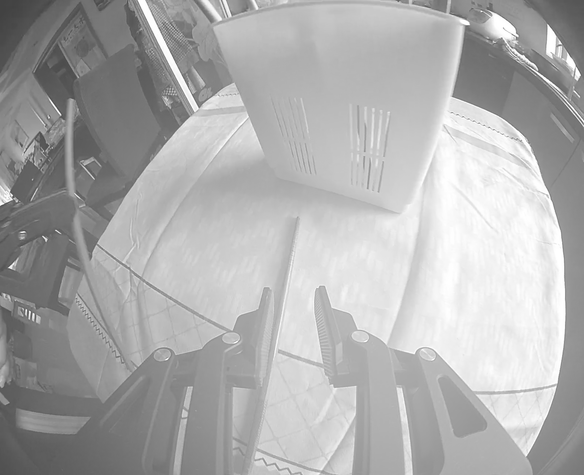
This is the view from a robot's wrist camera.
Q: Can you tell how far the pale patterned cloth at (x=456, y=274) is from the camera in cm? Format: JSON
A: {"answer_cm": 14.0}
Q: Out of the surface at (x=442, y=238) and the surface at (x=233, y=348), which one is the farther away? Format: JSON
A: {"answer": "surface at (x=442, y=238)"}
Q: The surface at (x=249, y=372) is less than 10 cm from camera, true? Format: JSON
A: {"answer": true}
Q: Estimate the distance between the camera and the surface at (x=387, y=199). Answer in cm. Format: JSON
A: {"answer_cm": 16.5}
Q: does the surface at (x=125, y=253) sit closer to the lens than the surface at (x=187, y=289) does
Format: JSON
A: {"answer": false}
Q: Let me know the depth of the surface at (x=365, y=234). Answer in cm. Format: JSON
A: {"answer_cm": 17.3}
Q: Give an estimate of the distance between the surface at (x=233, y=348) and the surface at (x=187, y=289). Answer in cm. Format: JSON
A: {"answer_cm": 13.0}
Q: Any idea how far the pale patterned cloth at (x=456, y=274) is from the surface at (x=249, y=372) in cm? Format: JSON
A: {"answer_cm": 16.4}
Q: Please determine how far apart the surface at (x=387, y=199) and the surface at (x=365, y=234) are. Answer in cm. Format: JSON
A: {"answer_cm": 3.4}
